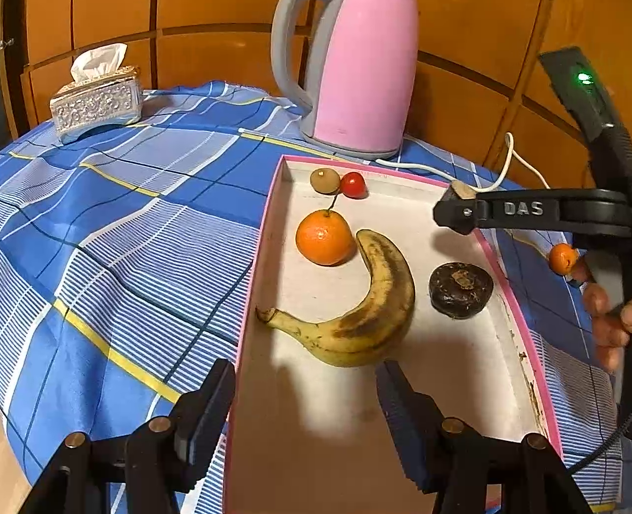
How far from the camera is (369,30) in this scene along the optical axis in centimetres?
26.6

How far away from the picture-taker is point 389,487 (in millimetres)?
119

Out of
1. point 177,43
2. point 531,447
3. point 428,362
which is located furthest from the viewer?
point 177,43

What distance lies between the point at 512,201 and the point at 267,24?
569 millimetres

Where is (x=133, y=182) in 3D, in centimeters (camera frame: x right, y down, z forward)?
(-20.2, -8.8, 28.9)

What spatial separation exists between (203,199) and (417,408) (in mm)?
260

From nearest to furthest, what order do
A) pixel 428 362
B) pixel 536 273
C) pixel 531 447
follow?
pixel 531 447 < pixel 428 362 < pixel 536 273

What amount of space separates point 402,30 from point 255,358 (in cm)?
36.5

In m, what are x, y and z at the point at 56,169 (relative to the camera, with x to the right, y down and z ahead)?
(-0.368, -0.137, 0.304)

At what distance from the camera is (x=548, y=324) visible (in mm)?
226

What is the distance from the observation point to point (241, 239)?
0.241m

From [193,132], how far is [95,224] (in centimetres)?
23.3

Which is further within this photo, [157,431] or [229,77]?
[229,77]

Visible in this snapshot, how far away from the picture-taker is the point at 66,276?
0.565 ft

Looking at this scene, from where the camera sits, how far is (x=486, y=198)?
143mm

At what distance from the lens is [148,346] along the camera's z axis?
15.6 centimetres

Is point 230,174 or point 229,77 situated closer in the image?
point 230,174

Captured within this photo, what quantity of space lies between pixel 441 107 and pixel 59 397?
620 millimetres

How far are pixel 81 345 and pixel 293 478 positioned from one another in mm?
145

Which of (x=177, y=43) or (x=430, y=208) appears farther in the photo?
(x=177, y=43)

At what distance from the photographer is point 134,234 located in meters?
0.225

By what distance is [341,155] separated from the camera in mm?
365

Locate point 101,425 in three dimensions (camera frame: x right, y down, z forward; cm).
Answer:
(-12.0, 9.1, 11.8)
